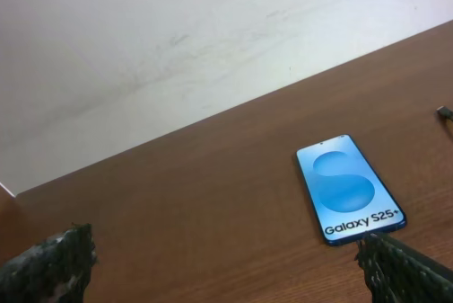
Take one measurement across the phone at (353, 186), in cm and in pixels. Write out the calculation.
Real size ~ 7.2 cm
Edges: (312, 201), (379, 178)
Size in pixels = sqrt((379 - 312)**2 + (201 - 178)**2) = 71 px
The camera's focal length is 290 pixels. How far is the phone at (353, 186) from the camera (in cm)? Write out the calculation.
Depth = focal length * real size / size in pixels = 290 * 7.2 / 71 = 29.4 cm
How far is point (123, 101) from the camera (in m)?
0.602
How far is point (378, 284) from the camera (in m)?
0.088
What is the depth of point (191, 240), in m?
0.347
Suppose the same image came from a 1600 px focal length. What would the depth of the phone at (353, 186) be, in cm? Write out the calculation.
Depth = focal length * real size / size in pixels = 1600 * 7.2 / 71 = 162.3 cm
